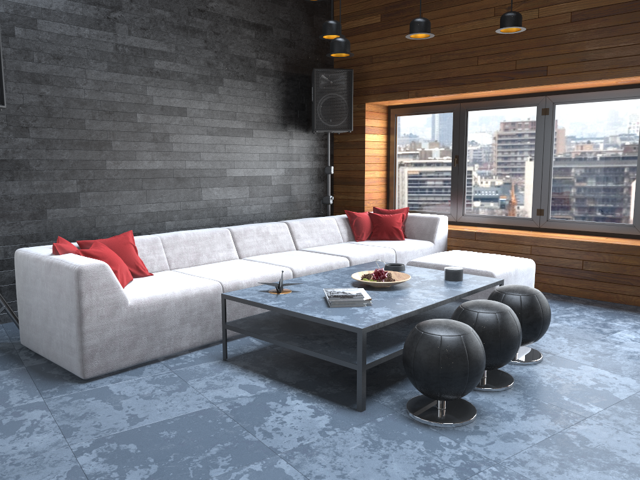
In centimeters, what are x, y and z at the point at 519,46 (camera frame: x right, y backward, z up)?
(190, -530, 184)

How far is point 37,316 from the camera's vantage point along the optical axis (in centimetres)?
348

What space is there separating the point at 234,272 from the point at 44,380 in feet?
4.75

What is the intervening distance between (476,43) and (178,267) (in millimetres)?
3692

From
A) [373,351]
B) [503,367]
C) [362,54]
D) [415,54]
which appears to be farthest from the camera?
[362,54]

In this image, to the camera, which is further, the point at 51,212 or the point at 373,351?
the point at 51,212

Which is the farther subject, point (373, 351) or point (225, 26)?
point (225, 26)

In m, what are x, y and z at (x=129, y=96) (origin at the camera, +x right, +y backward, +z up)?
(-1.69, -4.93, 1.27)

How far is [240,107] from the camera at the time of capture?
230 inches

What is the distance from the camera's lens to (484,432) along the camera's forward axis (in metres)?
2.56

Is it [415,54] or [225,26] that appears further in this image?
[415,54]

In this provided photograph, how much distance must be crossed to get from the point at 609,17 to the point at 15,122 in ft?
16.2

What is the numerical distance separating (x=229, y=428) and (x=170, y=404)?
436 mm

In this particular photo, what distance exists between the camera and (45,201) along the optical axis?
4483 millimetres

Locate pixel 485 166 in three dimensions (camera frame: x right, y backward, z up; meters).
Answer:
(1.83, -6.15, 0.80)

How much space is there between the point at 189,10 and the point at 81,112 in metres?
1.50

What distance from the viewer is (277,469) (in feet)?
7.39

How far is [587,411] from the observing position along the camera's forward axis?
2771mm

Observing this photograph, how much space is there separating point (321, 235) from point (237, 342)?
190 centimetres

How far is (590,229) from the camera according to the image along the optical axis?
215 inches

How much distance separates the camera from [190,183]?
18.0ft

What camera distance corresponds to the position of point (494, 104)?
599 cm

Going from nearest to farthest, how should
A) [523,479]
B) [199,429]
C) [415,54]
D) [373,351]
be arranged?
[523,479], [199,429], [373,351], [415,54]
